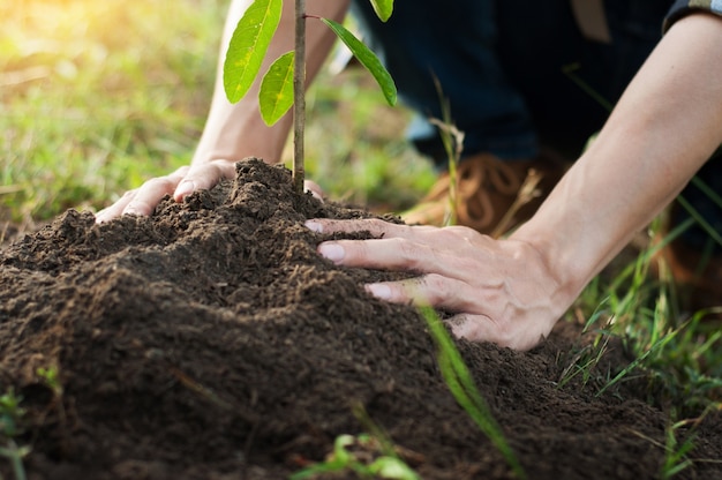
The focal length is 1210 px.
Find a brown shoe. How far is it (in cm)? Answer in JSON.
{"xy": [489, 194], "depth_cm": 93.8}
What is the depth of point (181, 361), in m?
0.500
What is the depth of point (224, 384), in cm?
50.0
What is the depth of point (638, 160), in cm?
64.0
